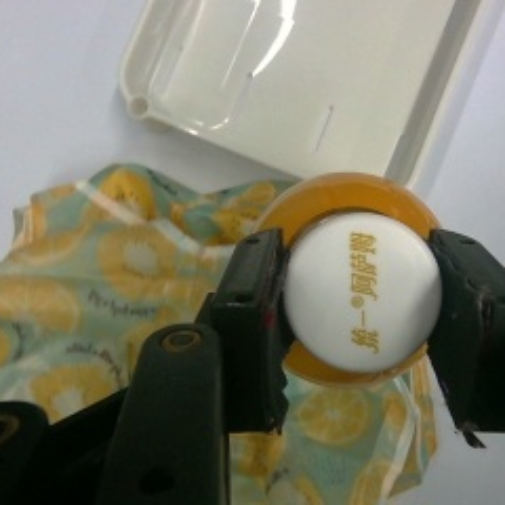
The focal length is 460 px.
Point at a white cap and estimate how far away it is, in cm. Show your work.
Location: (360, 299)
Opposite edges: (362, 213), (362, 371)
Size in pixels = 371 − 213 = 158 px
Actual size ≈ 3.2 cm
Distance = focal length × actual size ÷ size in pixels = 460 × 3.2 ÷ 158 = 9.3 cm
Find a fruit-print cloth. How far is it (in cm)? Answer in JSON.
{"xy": [110, 268], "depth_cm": 24.8}
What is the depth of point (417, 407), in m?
0.317
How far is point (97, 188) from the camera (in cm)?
27.9
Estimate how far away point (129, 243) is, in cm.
24.9
